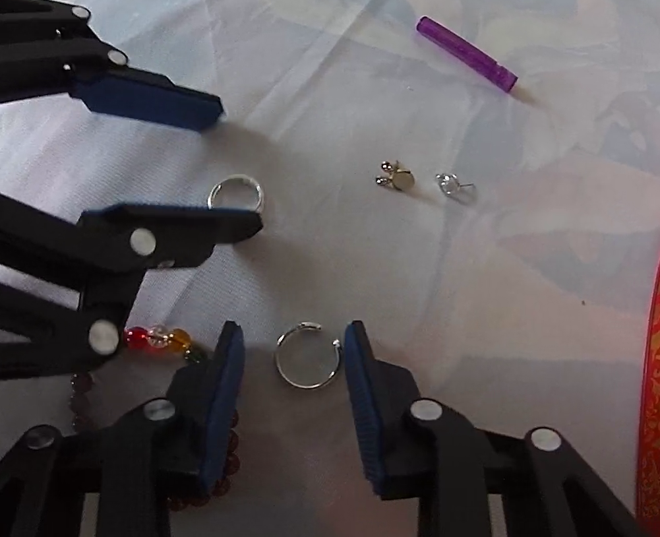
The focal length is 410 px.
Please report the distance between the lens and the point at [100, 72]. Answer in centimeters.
10.3
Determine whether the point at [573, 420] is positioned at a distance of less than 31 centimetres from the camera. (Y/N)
Y
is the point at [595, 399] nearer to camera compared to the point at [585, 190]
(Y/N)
Y
